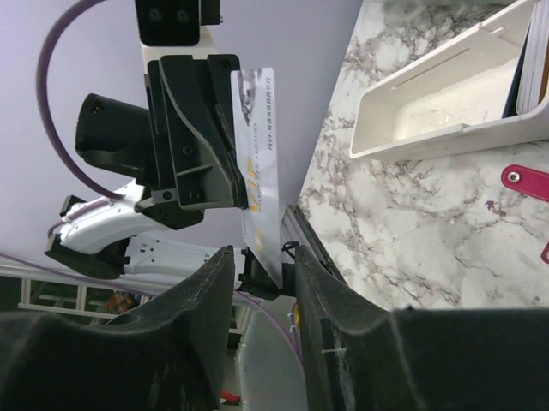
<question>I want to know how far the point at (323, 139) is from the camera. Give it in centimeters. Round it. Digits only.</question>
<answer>76</answer>
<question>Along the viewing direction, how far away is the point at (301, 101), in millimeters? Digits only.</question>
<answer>808</answer>
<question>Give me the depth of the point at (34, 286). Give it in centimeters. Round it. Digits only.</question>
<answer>244</answer>
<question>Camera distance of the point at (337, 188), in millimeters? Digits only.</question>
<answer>640</answer>
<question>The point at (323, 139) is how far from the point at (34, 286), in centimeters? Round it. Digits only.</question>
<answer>263</answer>
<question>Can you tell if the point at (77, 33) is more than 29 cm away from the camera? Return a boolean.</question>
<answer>True</answer>
